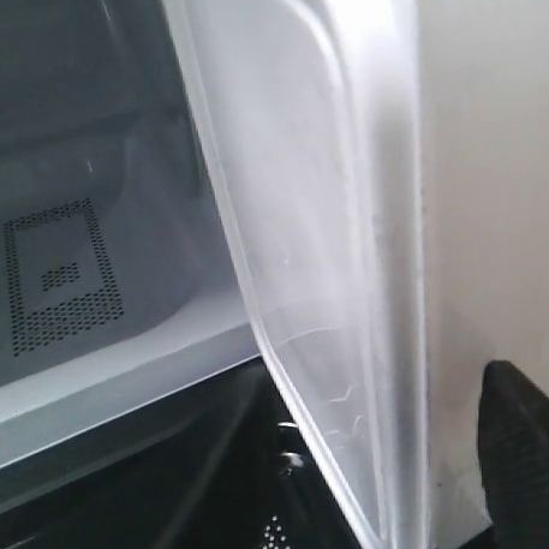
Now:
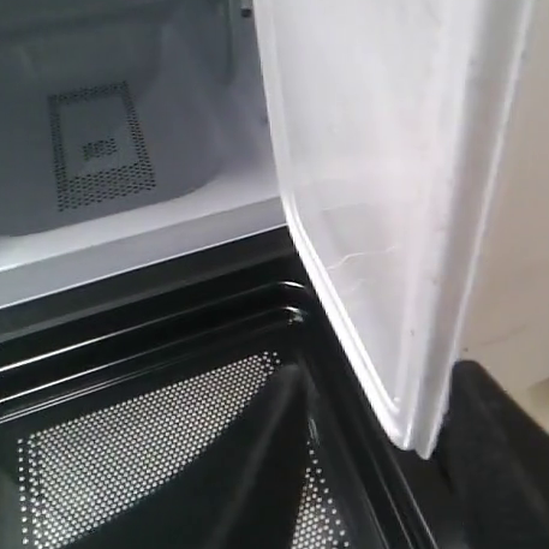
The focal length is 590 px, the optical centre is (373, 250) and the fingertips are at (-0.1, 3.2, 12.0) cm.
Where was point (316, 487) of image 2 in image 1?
out of view
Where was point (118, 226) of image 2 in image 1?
[84, 372]
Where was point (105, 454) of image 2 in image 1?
out of view
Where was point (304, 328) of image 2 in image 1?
[306, 478]
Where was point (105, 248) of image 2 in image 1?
[67, 401]
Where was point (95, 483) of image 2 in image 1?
out of view
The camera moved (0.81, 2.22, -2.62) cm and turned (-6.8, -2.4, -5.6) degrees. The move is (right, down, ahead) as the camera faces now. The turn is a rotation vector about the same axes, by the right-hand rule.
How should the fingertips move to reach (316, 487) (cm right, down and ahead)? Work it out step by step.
In image 1: out of view, so can't triangulate
Estimated depth ≈ 23.6 cm
Right of the camera = (x - centre x) · depth / focal length = (316 - 373) · 23.6 / 590 = -2.3 cm
Down from the camera = (y - centre y) · depth / focal length = (487 - 250) · 23.6 / 590 = 9.5 cm
Offset = (right, down, depth) - fingertips = (-2.3, 9.5, 23.6) - (-0.1, 3.2, 12.0) = (-2.2, 6.3, 11.6) cm
Between the fingers? no
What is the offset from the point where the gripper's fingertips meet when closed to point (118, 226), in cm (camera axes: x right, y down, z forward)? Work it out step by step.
In image 1: (84, 372)
Lens distortion: small
Without the rotation = (84, 372) rotated by (6.8, 2.4, 5.6) degrees = (111, 272)
Parallax in y = 272 - 226 = 46 px
Pixels from centre = 272 - 250 = 22 px
Depth = (focal length · move down - pixels from centre · move ahead) / parallax = (590 · 2.22 - 22 · (-2.62)) / 46 = (1309.8 - (-57.64)) / 46 = 1367.44 / 46 = 29.7 cm
Right of the camera ≈ -12.7 cm
Down from the camera ≈ -1.2 cm
Offset = (right, down, depth) - fingertips = (-12.7, -1.2, 29.7) - (-0.1, 3.2, 12.0) = (-12.6, -4.4, 17.7) cm
Between the fingers? no
